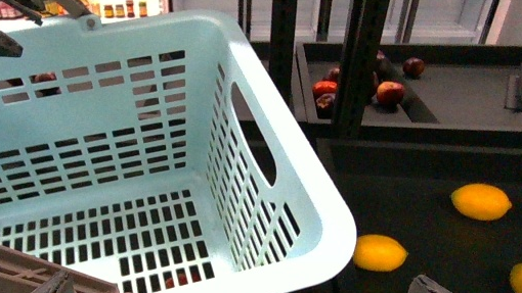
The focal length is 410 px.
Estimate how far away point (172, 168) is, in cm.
50.2
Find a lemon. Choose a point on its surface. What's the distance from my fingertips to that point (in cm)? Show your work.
Where the fingertips would meet: at (238, 288), depth: about 10.0 cm
Lemon: at (378, 252), depth: about 61.5 cm
Forward = object depth - fingertip depth = 61.5 - 10.0 = 51.5 cm
Right of the fingertips: about 25.1 cm
Down from the fingertips: about 6.2 cm
Straight-line distance = sqrt(forward^2 + right^2 + down^2) = sqrt(51.5^2 + 25.1^2 + 6.2^2) = 57.6 cm
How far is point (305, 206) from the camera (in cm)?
25.1
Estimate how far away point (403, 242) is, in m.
0.700
